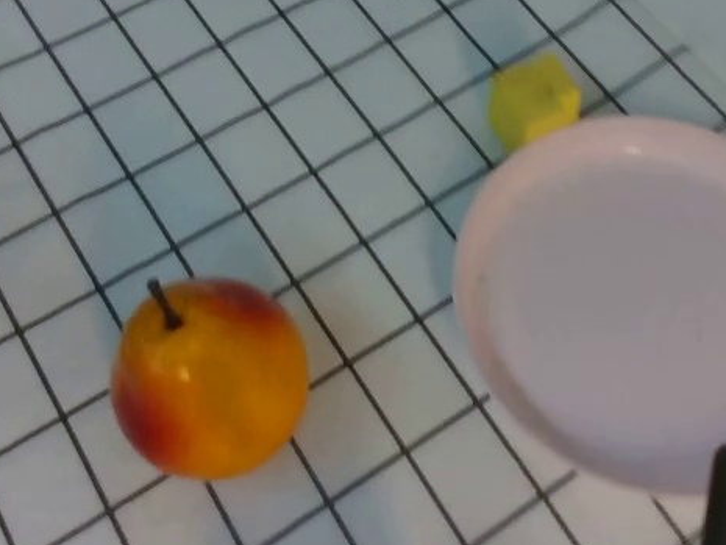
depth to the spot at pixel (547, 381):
424 mm.
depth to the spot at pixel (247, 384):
357 mm.
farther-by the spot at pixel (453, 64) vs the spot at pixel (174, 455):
145 mm.
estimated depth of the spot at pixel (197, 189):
474 mm.
